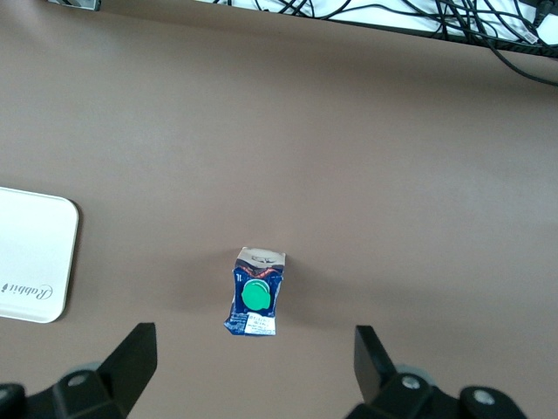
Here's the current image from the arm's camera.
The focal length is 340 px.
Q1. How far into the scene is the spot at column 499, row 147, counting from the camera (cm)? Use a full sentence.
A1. The distance from the camera to the spot at column 499, row 147 is 58.3 cm.

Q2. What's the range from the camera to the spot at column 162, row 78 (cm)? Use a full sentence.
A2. From the viewpoint of this photo, the spot at column 162, row 78 is 57.8 cm away.

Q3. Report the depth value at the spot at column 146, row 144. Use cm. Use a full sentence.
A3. In camera coordinates, the spot at column 146, row 144 has a depth of 58.1 cm.

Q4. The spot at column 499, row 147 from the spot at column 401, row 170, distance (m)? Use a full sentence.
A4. Between the spot at column 499, row 147 and the spot at column 401, row 170, the distance is 0.176 m.

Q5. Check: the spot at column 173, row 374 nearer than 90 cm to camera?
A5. yes

